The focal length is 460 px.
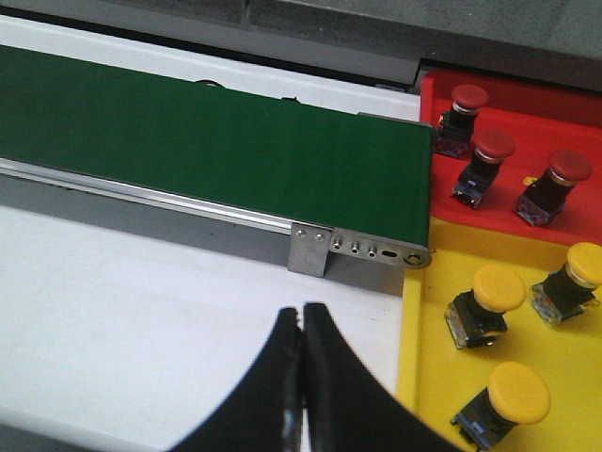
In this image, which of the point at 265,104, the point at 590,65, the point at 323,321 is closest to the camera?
the point at 323,321

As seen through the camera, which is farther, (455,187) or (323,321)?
(455,187)

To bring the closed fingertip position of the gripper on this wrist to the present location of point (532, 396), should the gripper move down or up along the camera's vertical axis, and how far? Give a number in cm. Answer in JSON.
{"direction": "down", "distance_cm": 7.9}

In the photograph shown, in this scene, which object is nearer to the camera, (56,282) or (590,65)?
(56,282)

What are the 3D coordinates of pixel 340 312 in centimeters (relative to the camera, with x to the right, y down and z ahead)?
(3.6, 8.3, 40.0)

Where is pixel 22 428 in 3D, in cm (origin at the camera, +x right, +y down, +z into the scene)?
(-19.3, 14.9, 32.6)

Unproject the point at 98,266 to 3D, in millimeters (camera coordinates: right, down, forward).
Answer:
(-177, 46, 413)

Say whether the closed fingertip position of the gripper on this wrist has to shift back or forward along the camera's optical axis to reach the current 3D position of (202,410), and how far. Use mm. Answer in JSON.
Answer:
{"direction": "forward", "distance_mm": 225}

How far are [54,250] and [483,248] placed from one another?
0.40 m

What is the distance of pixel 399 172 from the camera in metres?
0.41

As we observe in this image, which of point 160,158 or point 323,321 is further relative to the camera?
point 160,158

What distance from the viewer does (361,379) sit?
0.08 metres

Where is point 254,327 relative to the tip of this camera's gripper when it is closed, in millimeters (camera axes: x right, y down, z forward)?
(-39, 61, 270)

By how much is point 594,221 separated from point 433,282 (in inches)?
7.78

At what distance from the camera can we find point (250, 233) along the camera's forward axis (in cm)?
44.9

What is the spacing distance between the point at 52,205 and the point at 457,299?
383 mm

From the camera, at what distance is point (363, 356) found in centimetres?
37.6

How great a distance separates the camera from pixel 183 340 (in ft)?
1.23

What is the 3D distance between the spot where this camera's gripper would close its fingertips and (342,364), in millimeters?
34

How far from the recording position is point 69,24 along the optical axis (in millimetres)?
657

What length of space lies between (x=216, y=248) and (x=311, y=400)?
355mm

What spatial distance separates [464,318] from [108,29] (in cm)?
59.4

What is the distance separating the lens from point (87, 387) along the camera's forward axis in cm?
34.6

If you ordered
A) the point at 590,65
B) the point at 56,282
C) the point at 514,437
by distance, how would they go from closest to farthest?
the point at 514,437, the point at 56,282, the point at 590,65

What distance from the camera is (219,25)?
0.60 meters

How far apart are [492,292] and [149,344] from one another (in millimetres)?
263

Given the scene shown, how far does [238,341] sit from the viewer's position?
14.85 inches
